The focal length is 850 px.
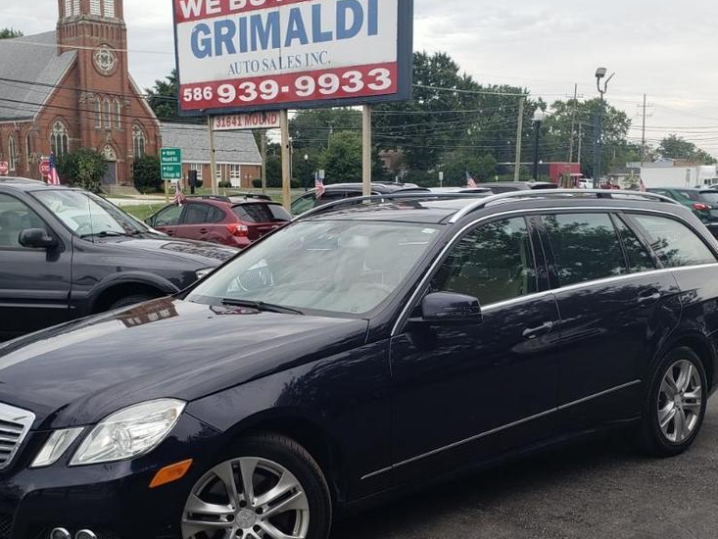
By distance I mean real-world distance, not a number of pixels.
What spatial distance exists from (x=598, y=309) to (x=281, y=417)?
7.10 ft

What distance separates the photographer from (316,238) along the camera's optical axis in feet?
15.6

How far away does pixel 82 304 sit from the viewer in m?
7.28

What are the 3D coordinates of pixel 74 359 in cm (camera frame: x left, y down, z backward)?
(122, 39, -366)

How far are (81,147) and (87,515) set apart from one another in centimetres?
7752

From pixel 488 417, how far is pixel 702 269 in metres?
2.26

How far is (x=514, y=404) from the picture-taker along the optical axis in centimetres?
437

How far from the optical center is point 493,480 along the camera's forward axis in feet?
16.1

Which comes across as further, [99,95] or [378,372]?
[99,95]

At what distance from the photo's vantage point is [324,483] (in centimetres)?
357

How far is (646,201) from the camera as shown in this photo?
569cm

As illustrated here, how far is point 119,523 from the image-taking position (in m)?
3.09

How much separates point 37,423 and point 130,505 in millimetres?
500

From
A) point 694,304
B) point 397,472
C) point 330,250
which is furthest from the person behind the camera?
point 694,304

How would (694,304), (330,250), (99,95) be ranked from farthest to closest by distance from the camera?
(99,95) > (694,304) > (330,250)

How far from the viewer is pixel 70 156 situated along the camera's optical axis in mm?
68140

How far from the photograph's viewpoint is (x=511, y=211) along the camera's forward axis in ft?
15.4

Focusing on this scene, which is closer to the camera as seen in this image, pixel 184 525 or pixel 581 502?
pixel 184 525

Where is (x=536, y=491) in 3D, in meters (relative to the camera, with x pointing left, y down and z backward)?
(-0.98, 1.22, -4.73)

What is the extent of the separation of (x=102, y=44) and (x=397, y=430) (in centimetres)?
7783

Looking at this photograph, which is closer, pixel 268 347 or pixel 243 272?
pixel 268 347

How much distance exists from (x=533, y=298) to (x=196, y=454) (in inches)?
82.5

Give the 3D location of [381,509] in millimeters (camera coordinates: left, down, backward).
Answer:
(-117, 1246, -4455)
